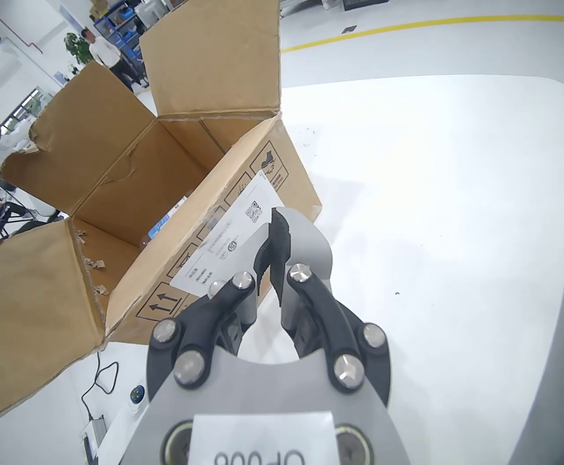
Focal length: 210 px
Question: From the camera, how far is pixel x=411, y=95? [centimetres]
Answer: 33.9 centimetres

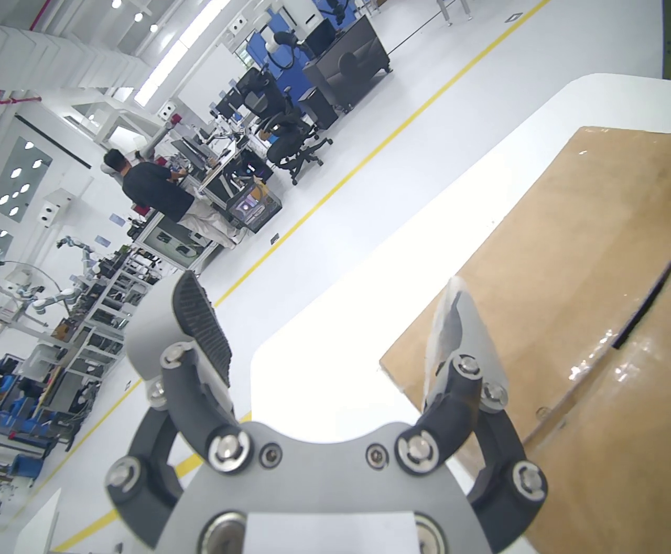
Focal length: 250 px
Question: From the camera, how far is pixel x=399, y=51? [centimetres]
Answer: 336.3 centimetres

